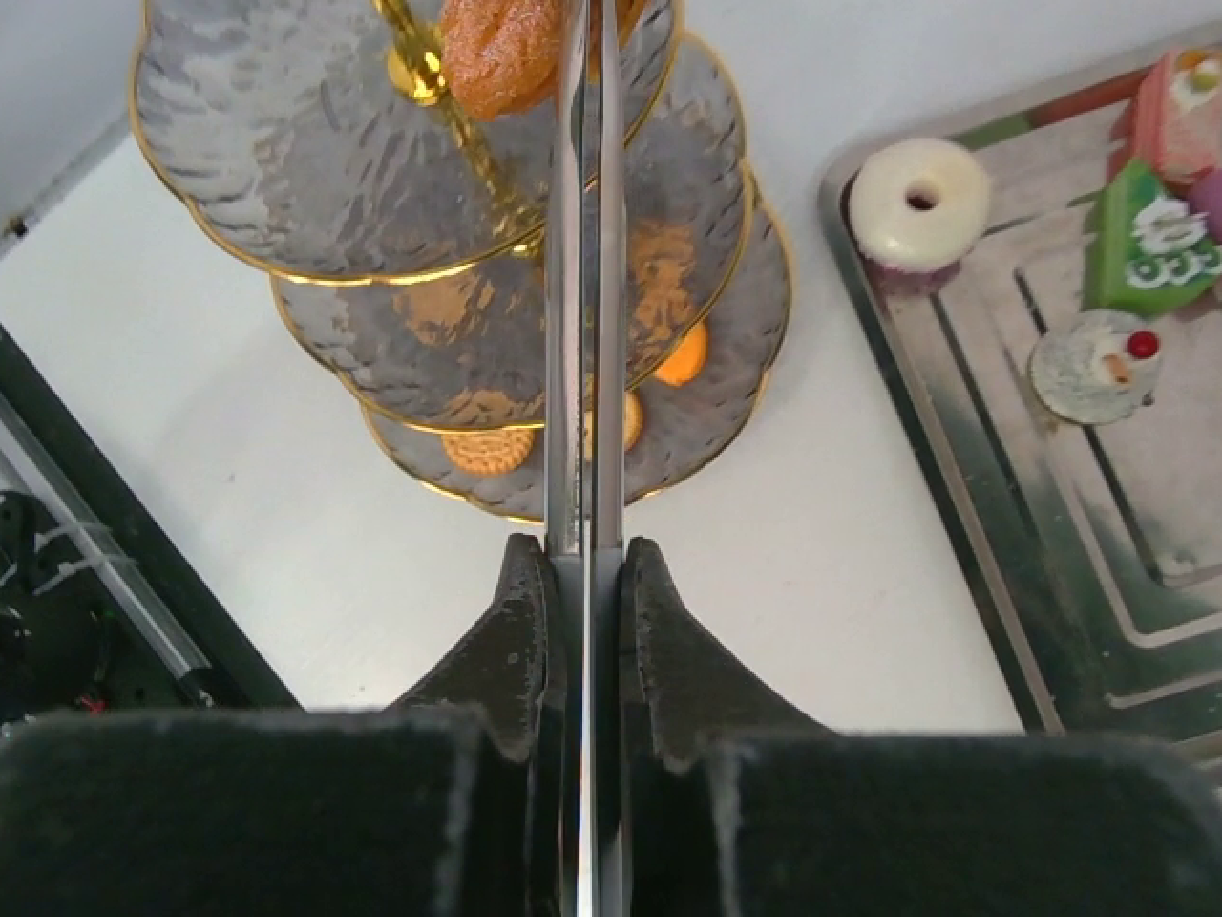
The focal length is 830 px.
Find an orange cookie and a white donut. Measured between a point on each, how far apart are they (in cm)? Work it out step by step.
Orange cookie: at (485, 453), depth: about 42.9 cm
White donut: at (919, 195), depth: about 42.4 cm
Gap across the image: about 26.1 cm
Depth gap = 42.9 - 42.4 = 0.5 cm
Distance = sqrt(gap across the image^2 + depth gap^2) = sqrt(26.1^2 + 0.5^2) = 26.1 cm
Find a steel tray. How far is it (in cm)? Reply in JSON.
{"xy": [1200, 619], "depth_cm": 38.2}
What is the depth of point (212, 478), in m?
0.47
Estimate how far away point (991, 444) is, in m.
0.41
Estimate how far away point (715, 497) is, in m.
0.43
